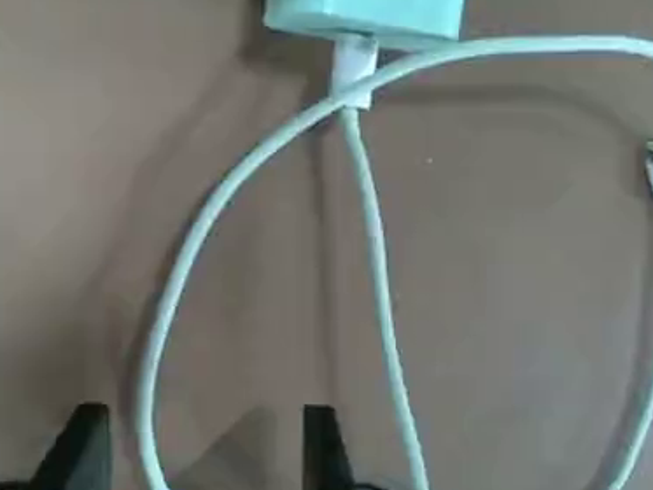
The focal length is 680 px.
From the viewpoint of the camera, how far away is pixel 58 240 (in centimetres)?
15.1

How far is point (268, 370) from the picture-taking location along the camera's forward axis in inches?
6.95

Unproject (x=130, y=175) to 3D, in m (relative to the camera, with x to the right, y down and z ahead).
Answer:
(-0.046, -0.016, 0.154)

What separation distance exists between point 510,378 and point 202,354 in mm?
93

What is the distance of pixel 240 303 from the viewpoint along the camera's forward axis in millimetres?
171

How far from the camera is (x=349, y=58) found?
0.156 m

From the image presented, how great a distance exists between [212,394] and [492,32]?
12.0 centimetres

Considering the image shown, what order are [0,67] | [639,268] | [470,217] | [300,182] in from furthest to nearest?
[639,268]
[470,217]
[300,182]
[0,67]

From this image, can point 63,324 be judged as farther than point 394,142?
No

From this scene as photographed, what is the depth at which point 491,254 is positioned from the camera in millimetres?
197

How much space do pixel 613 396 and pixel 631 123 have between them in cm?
8.4

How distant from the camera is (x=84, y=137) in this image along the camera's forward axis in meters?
0.149

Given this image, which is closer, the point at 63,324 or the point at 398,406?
the point at 63,324

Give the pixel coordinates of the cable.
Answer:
[149, 382]

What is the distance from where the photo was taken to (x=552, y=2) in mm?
190

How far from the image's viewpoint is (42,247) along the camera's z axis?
14.9 cm

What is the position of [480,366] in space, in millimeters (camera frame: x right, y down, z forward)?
(43, 35, 202)

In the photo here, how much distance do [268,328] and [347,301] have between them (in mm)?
22
